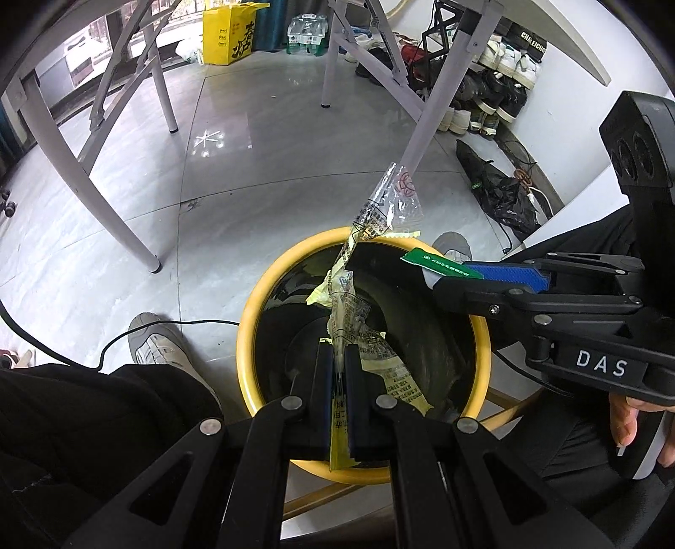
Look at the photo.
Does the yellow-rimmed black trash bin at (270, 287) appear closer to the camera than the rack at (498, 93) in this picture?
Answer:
Yep
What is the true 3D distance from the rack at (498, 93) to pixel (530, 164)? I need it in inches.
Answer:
14.1 inches
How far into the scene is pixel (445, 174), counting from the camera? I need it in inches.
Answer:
The depth is 25.8 inches.
